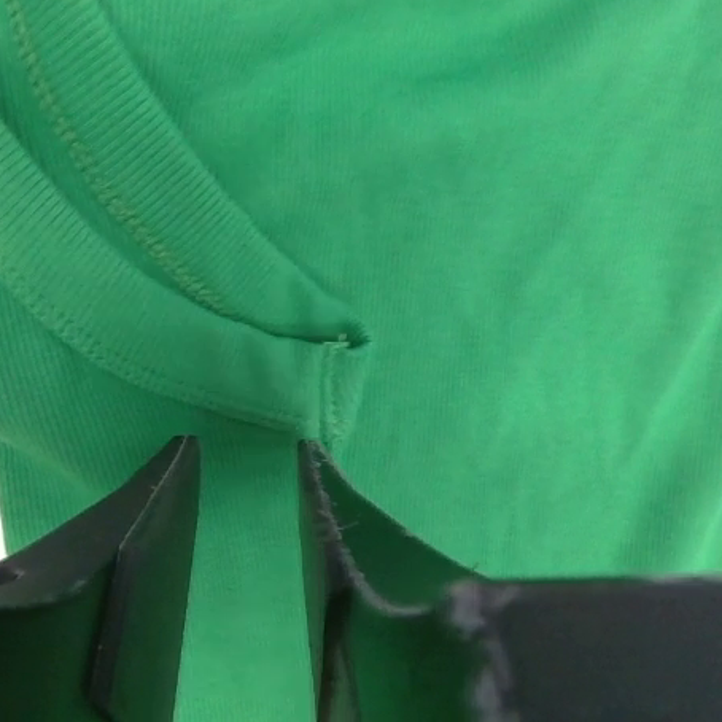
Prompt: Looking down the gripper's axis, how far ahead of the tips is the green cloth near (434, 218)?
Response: 5.0 centimeters in the pointing direction.

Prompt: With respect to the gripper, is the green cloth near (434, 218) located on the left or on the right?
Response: From what I can see, right.

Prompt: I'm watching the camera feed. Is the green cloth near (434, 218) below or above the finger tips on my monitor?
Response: In the frame, the green cloth near (434, 218) is above the finger tips.

